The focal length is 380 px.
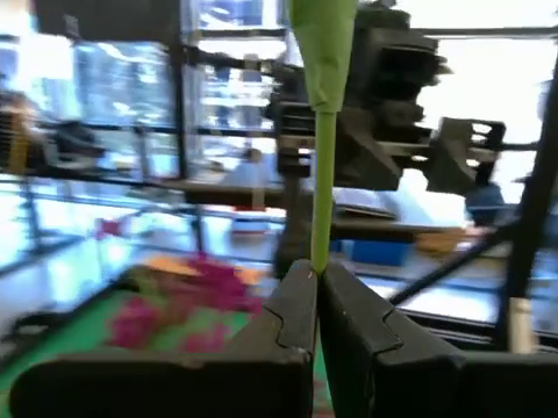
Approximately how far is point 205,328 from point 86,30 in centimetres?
367.5

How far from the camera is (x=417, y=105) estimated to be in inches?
11.44

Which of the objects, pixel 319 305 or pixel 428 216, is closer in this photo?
pixel 319 305

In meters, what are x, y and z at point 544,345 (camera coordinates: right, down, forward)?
(0.450, 0.231, 0.621)

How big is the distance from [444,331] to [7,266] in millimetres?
3017

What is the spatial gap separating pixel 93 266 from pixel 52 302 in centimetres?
49.8

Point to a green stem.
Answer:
(320, 174)

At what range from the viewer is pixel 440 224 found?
3.469ft

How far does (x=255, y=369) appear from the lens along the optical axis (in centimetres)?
3.4

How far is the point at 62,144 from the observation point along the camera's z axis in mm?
2487

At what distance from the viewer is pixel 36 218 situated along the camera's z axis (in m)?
3.04

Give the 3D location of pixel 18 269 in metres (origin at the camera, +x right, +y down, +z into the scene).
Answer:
(-1.849, 0.433, 2.660)

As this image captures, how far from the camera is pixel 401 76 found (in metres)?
0.28

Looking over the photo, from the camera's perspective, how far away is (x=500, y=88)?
2.89 meters

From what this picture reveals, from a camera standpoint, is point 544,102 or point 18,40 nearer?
point 544,102

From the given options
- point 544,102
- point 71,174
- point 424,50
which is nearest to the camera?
point 424,50

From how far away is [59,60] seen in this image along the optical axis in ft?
11.13

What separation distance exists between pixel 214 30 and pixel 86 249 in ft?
7.09
